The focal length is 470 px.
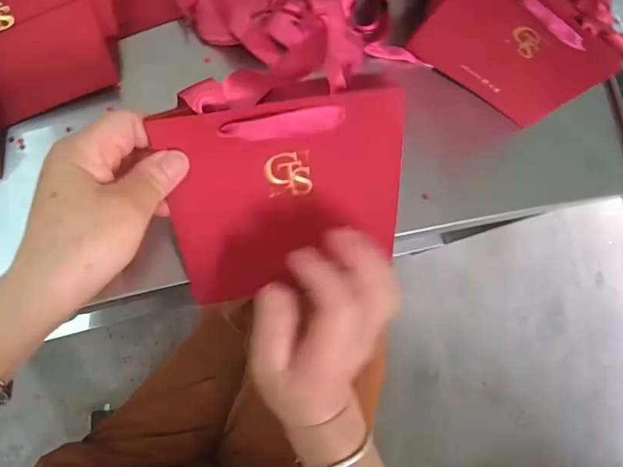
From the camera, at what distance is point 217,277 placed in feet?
0.979

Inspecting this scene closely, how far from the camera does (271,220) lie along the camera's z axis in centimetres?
28.7

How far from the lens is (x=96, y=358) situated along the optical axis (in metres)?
0.939

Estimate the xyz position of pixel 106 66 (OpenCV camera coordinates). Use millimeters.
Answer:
(-135, -124, 296)

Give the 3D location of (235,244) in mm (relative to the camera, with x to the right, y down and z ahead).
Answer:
(-47, 7, 291)

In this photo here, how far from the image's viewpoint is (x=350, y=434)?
1.002ft

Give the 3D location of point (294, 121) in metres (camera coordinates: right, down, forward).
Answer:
(-0.007, -0.059, 0.241)

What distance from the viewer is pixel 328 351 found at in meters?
0.258

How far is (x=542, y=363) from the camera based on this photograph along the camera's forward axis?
139.0 cm

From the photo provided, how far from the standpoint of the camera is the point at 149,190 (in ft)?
0.732

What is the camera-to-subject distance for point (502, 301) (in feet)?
4.290

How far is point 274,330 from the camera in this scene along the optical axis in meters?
0.263
